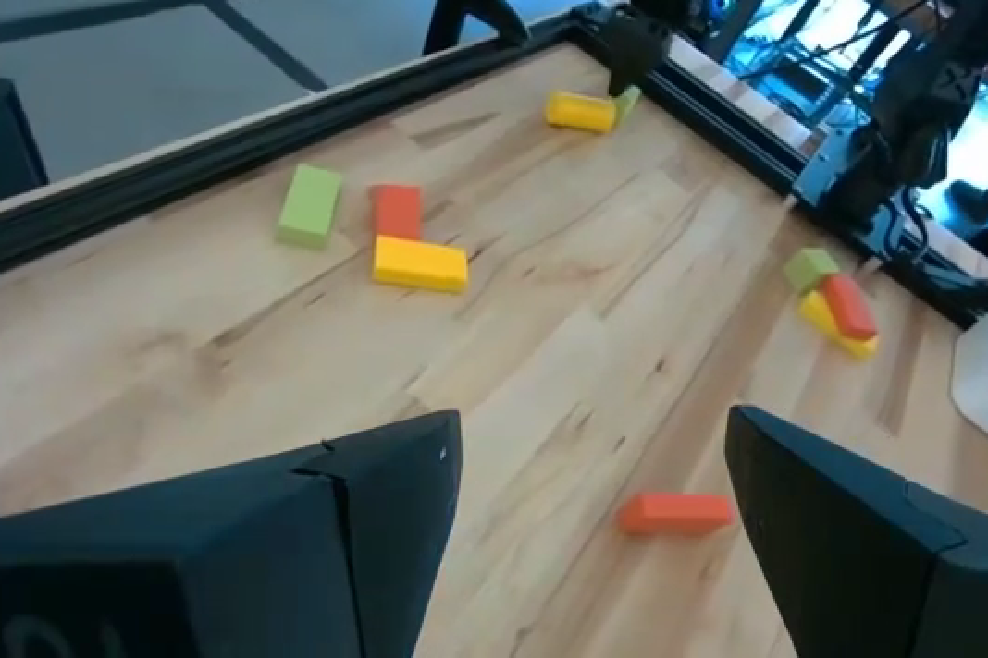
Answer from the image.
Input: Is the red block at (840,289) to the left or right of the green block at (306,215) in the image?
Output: right
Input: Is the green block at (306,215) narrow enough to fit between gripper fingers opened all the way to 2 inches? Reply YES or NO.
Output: YES
